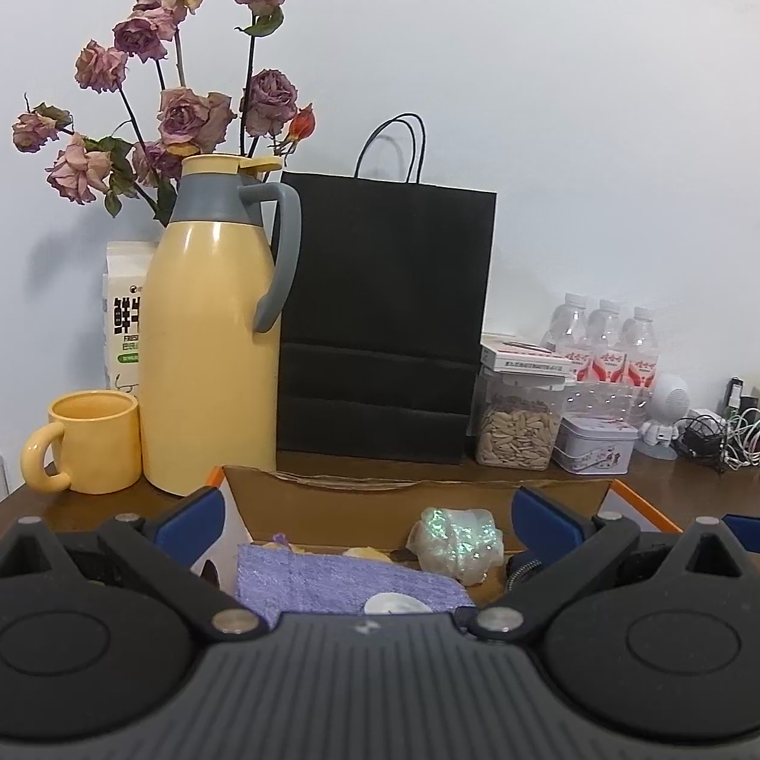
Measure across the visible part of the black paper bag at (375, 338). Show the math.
Real size ≈ 32.5 cm
Endpoints: (366, 456), (389, 182)
Size in pixels = √((389 - 366)² + (456 - 182)²) = 275 px
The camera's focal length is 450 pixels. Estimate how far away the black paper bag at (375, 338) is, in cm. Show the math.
Distance from the camera = focal length · real size / size in pixels = 450 · 32.5 / 275 = 53.2 cm
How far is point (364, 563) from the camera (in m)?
0.238
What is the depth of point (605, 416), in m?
0.586
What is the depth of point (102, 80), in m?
0.365
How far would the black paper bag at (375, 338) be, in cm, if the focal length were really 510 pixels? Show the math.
Distance from the camera = focal length · real size / size in pixels = 510 · 32.5 / 275 = 60.3 cm
